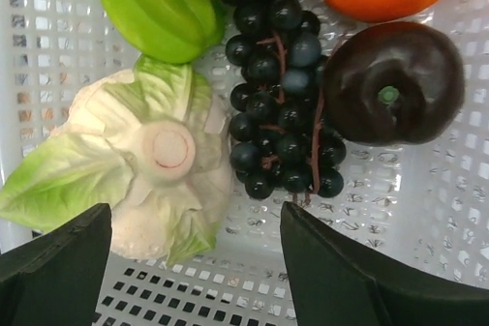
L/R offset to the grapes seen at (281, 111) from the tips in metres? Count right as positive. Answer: 0.047
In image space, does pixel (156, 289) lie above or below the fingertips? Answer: below
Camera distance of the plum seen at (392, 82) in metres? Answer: 0.166
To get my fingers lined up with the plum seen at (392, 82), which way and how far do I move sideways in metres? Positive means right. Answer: 0.086
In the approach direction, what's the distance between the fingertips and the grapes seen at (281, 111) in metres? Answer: 0.079
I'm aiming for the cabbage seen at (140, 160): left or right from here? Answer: left
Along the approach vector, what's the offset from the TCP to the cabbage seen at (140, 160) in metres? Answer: 0.043
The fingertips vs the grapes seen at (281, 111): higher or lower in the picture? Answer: lower
